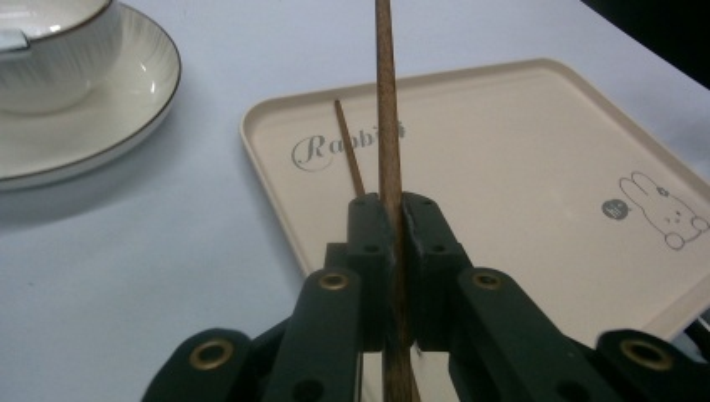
<question>Which object has the greater depth, the surface at (161, 277) or the held stick at (385, 126)?</question>
<answer>The surface at (161, 277)</answer>
<question>The surface at (617, 230) is how far from the camera?</question>
<answer>28.9 cm</answer>
<question>Is it the surface at (590, 82) or the surface at (124, 349) that's farther from the camera?</question>
<answer>The surface at (590, 82)</answer>
<question>How far off is the surface at (379, 335) from whoever took this picture?</question>
<answer>7.9 cm</answer>
<question>Estimate how far from the lens the surface at (185, 252) is.</question>
<answer>20.3 cm</answer>
<question>How distant is the held stick at (385, 126) from the surface at (161, 277)?</question>
<answer>14.8 cm</answer>
<question>Please report the distance between the lens and the surface at (17, 270).</question>
<answer>17.9 cm</answer>
